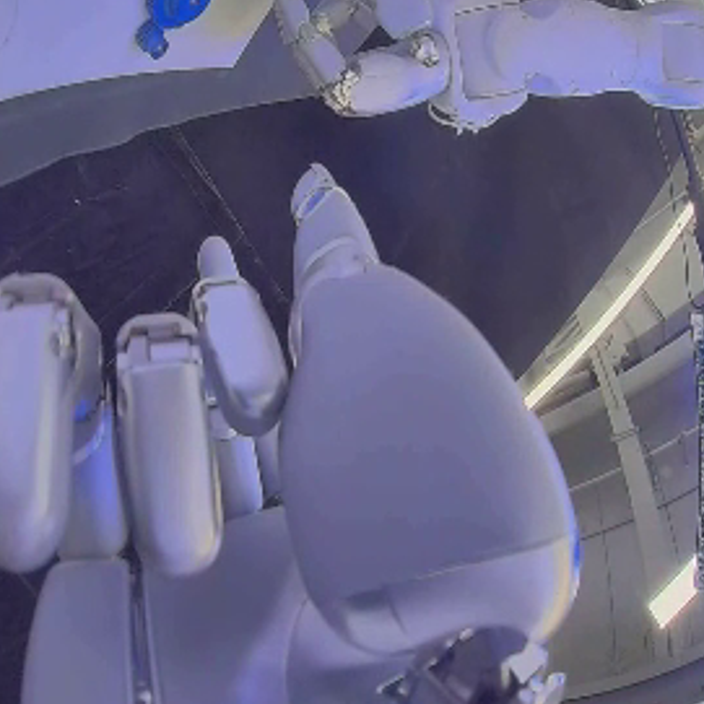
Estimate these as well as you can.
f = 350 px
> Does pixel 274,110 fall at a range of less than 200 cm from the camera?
yes
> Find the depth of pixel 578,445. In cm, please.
241.5 cm
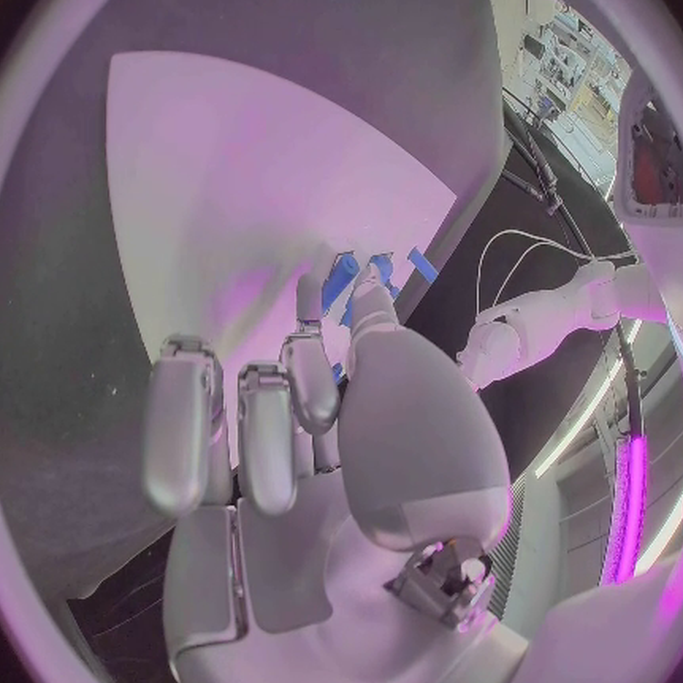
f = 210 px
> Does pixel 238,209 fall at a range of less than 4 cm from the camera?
no
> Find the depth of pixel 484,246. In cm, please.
62.0 cm
